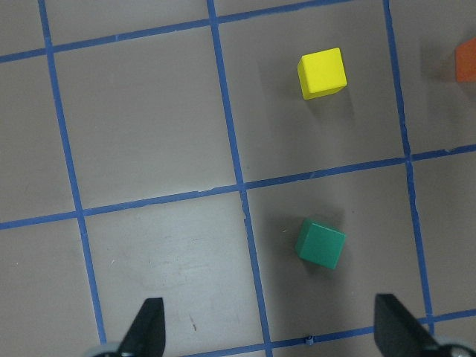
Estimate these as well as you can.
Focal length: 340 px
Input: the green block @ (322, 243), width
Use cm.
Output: 6.1 centimetres
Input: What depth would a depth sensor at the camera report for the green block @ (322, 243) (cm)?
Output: 44.8 centimetres
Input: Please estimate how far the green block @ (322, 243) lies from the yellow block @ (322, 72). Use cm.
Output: 22.0 centimetres
